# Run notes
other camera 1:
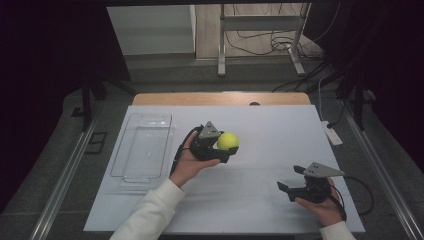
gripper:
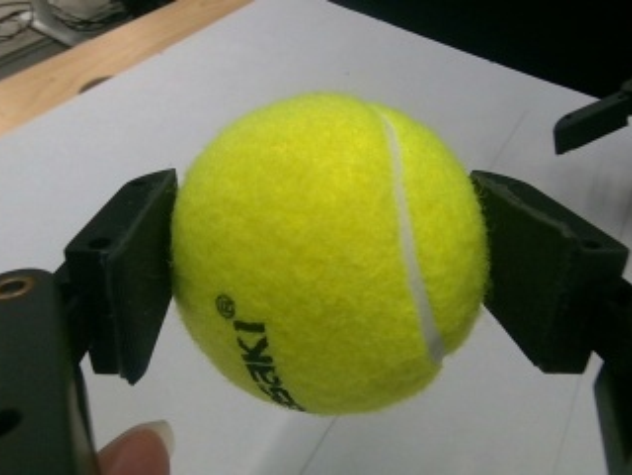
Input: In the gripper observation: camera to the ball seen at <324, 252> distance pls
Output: About 2.9 in
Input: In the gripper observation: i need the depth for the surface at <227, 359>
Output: About 3.4 in
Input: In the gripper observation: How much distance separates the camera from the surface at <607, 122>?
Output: About 10.4 in
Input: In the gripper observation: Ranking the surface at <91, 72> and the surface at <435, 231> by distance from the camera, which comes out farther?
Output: The surface at <91, 72>
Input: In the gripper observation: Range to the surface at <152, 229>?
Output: About 3.5 in
